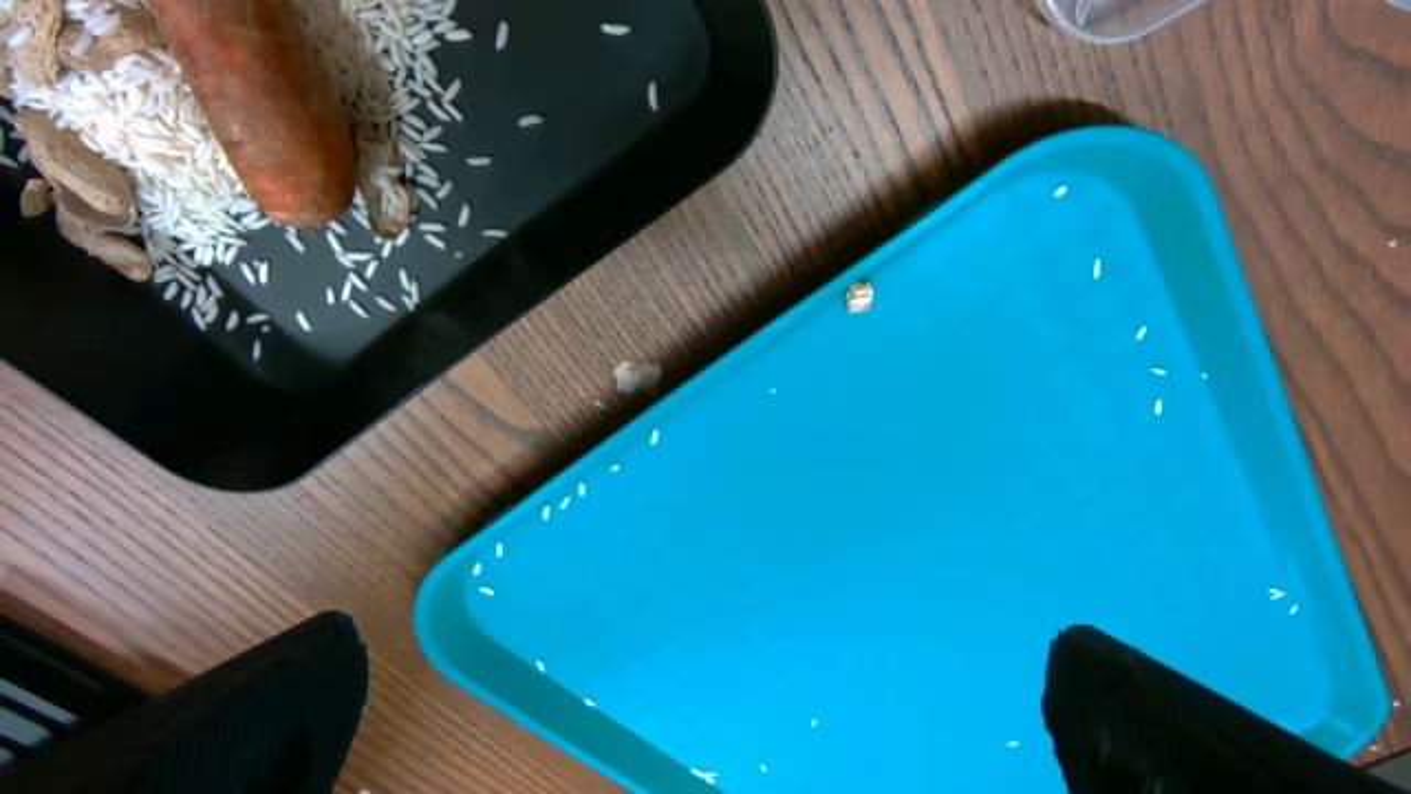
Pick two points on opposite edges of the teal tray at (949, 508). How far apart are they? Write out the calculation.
Physical span ≈ 31.8 cm
Edge pixels: (475, 696), (1290, 417)
Apparent span = √((1290 - 475)² + (696 - 417)²) = 861 px
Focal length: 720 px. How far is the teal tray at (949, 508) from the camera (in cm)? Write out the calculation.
Distance = focal length · physical span / apparent span = 720 · 31.8 / 861 = 26.6 cm
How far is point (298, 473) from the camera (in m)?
0.191
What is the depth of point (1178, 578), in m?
0.308
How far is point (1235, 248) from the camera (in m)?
0.232
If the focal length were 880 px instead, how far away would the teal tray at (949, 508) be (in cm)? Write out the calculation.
Distance = focal length · physical span / apparent span = 880 · 31.8 / 861 = 32.5 cm
